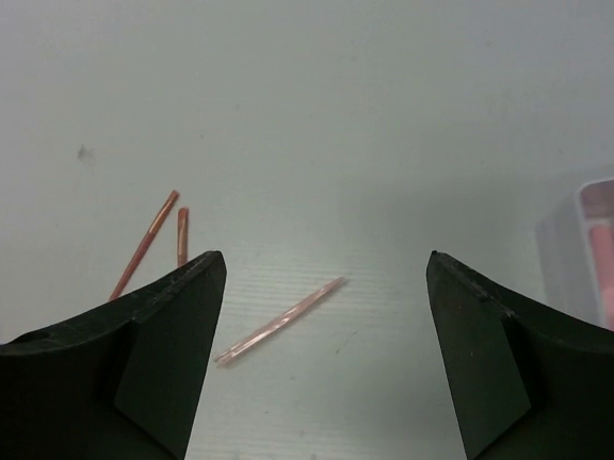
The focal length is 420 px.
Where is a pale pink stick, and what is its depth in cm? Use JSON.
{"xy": [281, 318], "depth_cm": 30.0}
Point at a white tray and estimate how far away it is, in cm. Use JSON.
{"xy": [568, 253], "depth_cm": 28.2}
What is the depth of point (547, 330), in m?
0.077
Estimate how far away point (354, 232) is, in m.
0.312
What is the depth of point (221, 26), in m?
0.386
